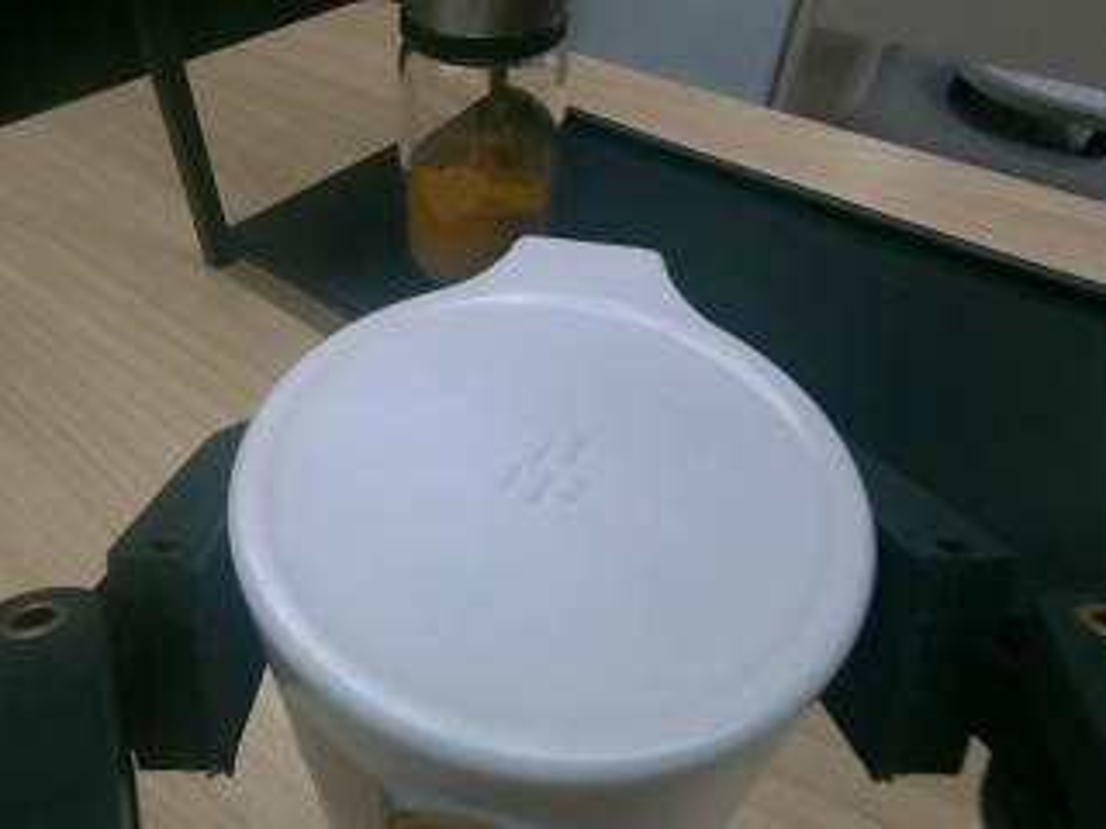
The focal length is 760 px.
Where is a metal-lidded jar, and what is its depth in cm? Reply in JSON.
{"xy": [485, 70], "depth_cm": 24.4}
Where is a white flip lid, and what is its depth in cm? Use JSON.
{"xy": [551, 512], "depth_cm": 7.4}
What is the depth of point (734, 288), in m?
0.343
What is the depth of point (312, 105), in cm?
47.7
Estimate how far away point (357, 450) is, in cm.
8.0
